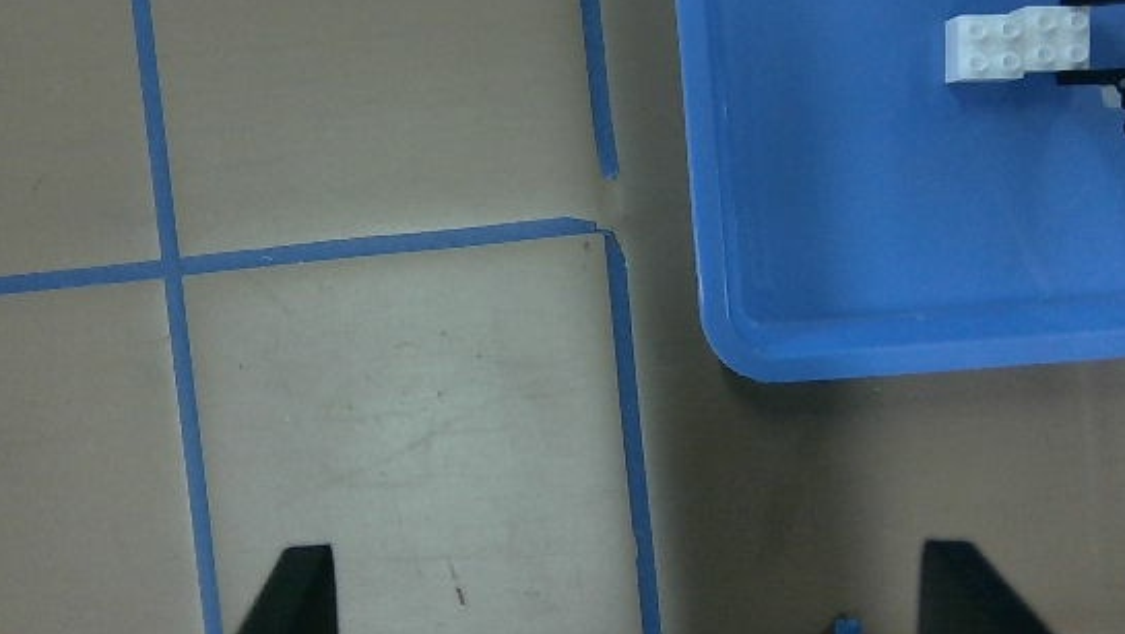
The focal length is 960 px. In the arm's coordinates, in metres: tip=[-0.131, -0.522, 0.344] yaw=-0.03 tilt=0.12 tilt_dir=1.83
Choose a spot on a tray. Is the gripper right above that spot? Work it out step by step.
Tray: pixel (898, 222)
Spot straight below the gripper: (610, 317)
Gap right in the picture ≈ 0.152 m
Gap up in the picture ≈ 0.049 m
Picture right, in the arm's axes = (cos(yaw), sin(yaw)) = (cos(-0.03), sin(-0.03)) = (1.000, -0.030)
Picture up, in the arm's axes = (-sin(yaw), cos(yaw)) = (0.030, 1.000)
Move = gap right * picture right + gap up * picture up = 0.152 * (1.000, -0.030) + 0.049 * (0.030, 1.000) = (0.153, 0.044) m
New position = tip + move = (-0.131, -0.522) + (0.153, 0.044) = (0.022, -0.478) m
Distance to move = sqrt(0.153^2 + 0.044^2) = 0.159 m
Lined up (within 0.02 m)? 0.159 >= 0.02, so no
